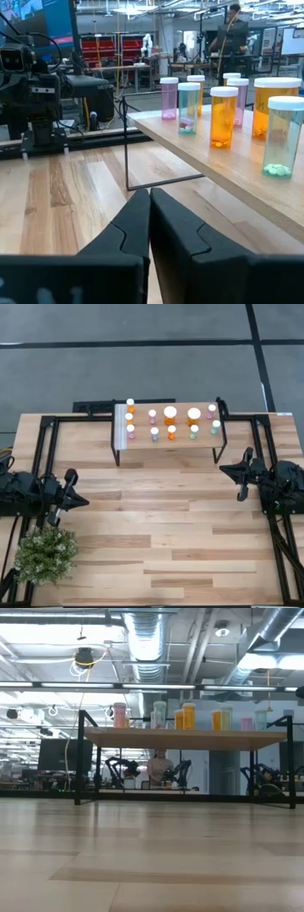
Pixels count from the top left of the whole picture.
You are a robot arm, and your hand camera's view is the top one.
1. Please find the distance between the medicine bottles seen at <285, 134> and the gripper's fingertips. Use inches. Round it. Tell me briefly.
About 6 in.
